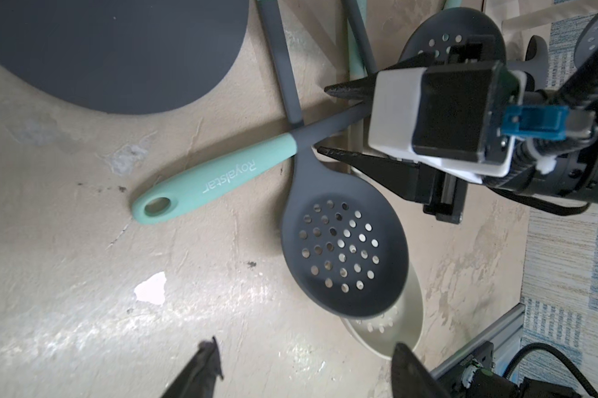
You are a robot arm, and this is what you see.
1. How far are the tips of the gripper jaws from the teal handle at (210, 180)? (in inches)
The teal handle at (210, 180) is located 4.2 inches from the end effector's fingertips.
